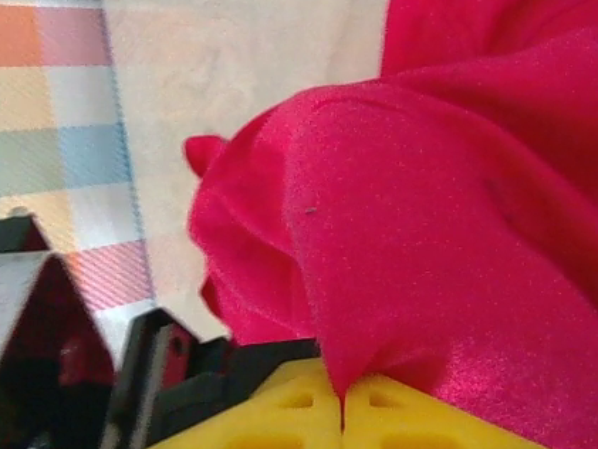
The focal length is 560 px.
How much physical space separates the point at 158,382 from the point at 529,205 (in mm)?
120

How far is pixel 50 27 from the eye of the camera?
2.604ft

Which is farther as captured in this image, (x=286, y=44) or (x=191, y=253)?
(x=191, y=253)

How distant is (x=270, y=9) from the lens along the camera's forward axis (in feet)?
1.319

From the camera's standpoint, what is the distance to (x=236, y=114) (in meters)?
0.477

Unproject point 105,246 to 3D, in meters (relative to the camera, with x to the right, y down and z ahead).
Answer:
(-0.273, 0.030, 0.811)

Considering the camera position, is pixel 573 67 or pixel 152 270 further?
pixel 152 270

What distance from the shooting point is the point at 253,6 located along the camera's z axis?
16.58 inches

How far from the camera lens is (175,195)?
0.635 m

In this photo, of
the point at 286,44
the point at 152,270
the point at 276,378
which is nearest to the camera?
the point at 276,378

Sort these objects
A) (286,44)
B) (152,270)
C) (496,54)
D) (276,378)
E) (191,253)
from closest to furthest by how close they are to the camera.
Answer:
(276,378) < (496,54) < (286,44) < (191,253) < (152,270)

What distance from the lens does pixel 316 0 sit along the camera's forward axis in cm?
35.5

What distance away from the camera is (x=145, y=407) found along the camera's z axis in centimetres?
15.1

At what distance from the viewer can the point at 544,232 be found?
169 mm

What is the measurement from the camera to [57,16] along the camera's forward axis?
799 mm

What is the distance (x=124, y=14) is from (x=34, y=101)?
0.194 metres

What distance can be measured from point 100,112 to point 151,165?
192 mm

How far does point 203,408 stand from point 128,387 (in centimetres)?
3.0

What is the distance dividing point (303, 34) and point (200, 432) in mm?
338

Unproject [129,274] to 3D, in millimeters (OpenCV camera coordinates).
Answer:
(-243, 72, 826)

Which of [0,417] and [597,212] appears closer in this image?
[0,417]

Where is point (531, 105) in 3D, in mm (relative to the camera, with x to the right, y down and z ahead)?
(74, -37, 170)

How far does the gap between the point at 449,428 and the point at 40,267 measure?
73 mm
